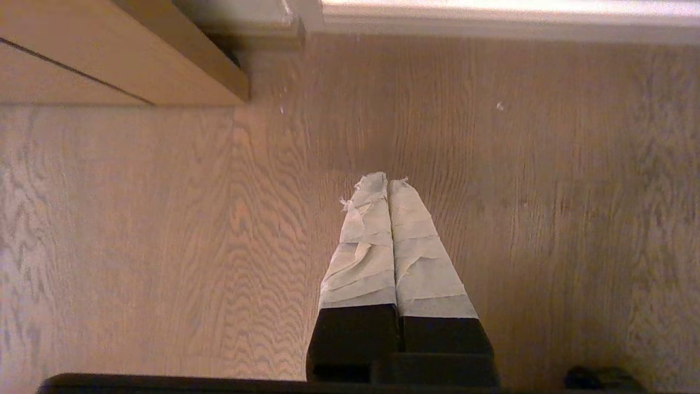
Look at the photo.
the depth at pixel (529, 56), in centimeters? 55.0
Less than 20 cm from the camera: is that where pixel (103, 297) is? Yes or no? no
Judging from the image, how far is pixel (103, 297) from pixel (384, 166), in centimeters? 51.2
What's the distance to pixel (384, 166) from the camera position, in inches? 22.1
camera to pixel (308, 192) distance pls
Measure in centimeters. 56.6
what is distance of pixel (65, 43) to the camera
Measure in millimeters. 324
